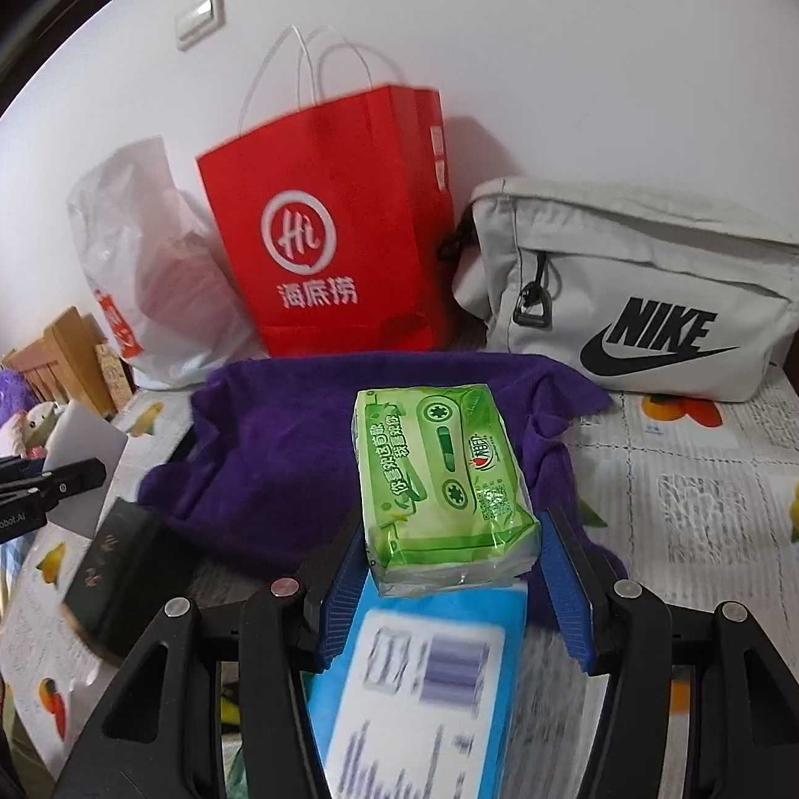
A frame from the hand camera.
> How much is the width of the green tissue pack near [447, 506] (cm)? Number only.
5.2
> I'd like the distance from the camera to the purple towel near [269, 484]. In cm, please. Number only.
28.6
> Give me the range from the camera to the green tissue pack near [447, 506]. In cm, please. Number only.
11.0
